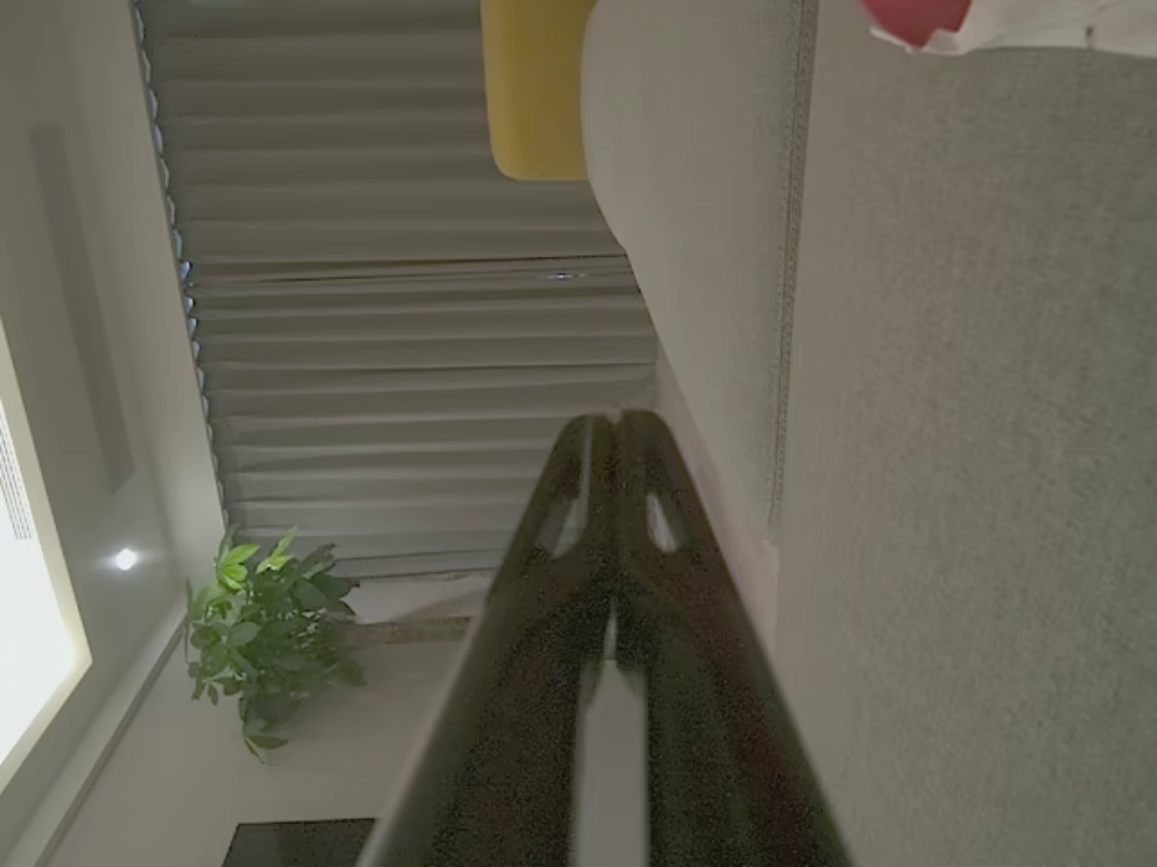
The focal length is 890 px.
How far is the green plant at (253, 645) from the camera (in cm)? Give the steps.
Physical span ~ 58.5 cm
Opposite edges: (186, 649), (342, 640)
Span in the image = sqrt((342 - 186)**2 + (649 - 640)**2) = 156 px
Distance = focal length * physical span / span in the image = 890 * 58.5 / 156 = 333.8 cm
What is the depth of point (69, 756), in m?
3.251
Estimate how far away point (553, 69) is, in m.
2.740
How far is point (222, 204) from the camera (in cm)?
366.9
